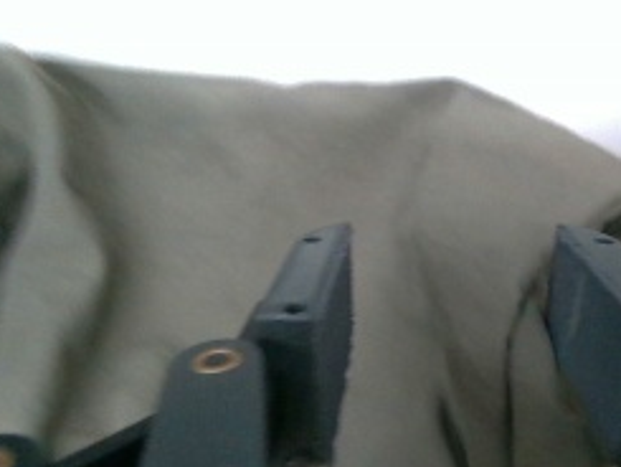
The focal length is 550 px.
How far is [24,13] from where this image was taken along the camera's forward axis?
0.308m

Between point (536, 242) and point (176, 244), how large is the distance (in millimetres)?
110

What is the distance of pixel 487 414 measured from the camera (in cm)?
10.9

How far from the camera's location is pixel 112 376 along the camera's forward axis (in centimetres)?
14.9

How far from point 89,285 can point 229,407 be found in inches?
4.67

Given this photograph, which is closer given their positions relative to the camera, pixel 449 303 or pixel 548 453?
pixel 548 453

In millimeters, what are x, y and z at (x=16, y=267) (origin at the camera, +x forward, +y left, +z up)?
(173, 83, -10)

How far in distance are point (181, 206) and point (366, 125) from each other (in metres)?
0.064

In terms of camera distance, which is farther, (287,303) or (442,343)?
(442,343)

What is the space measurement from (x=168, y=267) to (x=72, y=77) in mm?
79

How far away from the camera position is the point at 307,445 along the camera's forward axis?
3.02 inches

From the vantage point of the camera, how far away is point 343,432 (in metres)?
0.124

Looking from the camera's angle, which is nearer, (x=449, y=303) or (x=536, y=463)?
(x=536, y=463)

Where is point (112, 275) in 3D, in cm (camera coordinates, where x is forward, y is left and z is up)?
(17.2, 5.7, -1.2)

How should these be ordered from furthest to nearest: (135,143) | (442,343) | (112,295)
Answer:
(135,143), (112,295), (442,343)

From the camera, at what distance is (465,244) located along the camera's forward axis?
0.431 ft

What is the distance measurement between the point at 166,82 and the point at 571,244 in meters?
0.152

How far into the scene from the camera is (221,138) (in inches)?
7.31

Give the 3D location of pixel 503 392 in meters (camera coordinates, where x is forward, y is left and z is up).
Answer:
(0.109, -0.040, -0.033)

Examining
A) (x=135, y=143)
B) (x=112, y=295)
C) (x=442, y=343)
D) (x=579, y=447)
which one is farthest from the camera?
(x=135, y=143)

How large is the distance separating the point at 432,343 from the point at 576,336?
51mm

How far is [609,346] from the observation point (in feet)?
0.239

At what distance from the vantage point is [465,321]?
0.126 meters
